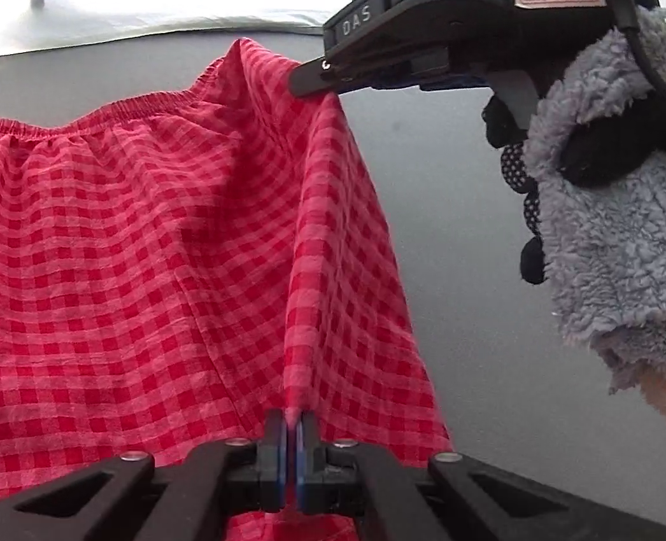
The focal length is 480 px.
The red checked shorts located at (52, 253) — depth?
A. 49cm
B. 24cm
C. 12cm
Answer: B
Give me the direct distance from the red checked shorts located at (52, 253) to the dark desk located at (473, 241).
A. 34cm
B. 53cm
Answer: A
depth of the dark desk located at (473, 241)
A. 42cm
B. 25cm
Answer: A
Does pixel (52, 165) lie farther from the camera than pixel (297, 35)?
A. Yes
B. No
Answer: B
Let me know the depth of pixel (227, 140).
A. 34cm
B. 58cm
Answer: A
